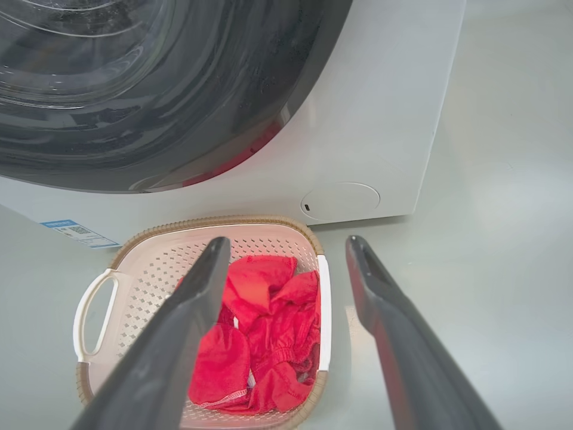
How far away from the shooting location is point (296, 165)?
0.352m

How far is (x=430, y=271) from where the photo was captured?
0.417 metres

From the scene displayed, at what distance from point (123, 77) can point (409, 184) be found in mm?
333

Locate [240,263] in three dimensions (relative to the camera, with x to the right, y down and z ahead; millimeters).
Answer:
(-64, 67, 408)

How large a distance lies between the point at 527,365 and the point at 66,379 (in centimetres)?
72.9

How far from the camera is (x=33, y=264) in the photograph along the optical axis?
28.53 inches

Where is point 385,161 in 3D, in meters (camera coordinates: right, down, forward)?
(0.117, -0.063, 0.350)

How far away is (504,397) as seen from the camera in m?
0.309

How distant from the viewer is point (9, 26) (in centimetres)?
26.4

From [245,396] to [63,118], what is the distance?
33.7 centimetres

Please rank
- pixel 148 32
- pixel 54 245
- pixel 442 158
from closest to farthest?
pixel 148 32 → pixel 442 158 → pixel 54 245

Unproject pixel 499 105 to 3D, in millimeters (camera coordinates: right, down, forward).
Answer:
(395, -204, 539)

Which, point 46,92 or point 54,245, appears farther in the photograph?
point 54,245

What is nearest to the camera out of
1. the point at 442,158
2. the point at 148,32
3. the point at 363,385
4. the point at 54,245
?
the point at 148,32

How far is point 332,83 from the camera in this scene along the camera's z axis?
266mm

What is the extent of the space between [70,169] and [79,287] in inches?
17.00

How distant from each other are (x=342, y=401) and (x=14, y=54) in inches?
20.07

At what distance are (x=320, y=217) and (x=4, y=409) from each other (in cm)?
69.6

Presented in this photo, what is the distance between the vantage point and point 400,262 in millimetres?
437

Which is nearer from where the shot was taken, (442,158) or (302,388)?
(302,388)

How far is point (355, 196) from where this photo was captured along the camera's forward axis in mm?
404

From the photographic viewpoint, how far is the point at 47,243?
75.2 centimetres

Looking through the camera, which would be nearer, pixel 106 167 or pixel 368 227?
pixel 106 167
